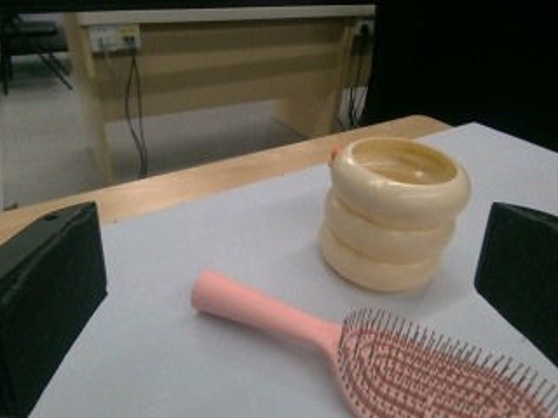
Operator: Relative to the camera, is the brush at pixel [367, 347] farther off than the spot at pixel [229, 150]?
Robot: No.
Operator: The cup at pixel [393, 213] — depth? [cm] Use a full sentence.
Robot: The z-distance from the camera to the cup at pixel [393, 213] is 26.7 cm.
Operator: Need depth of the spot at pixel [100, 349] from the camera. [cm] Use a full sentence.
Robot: The spot at pixel [100, 349] sits 24.6 cm from the camera.
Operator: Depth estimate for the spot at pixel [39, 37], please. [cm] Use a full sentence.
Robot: The spot at pixel [39, 37] appears at a camera distance of 273.5 cm.
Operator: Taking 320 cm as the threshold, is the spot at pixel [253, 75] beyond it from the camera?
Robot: No.
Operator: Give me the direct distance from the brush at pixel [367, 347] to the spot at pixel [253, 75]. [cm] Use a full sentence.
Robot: The distance of the brush at pixel [367, 347] from the spot at pixel [253, 75] is about 156.9 cm.
